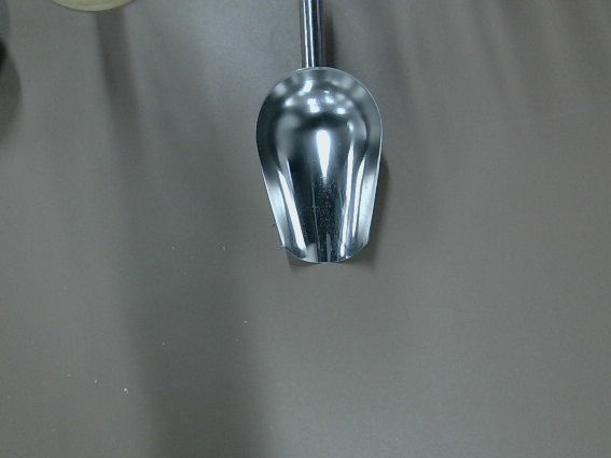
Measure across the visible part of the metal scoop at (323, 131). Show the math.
Real size ≈ 9.6 cm
Edges: (255, 131), (382, 131)
Size in pixels = 382 − 255 = 127 px
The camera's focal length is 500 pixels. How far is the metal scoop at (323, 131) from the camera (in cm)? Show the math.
Depth = focal length × real size / size in pixels = 500 × 9.6 / 127 = 37.8 cm
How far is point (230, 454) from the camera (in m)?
0.401
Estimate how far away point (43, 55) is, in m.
0.443
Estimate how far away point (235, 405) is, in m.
0.404
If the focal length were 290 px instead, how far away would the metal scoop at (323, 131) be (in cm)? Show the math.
Depth = focal length × real size / size in pixels = 290 × 9.6 / 127 = 21.9 cm
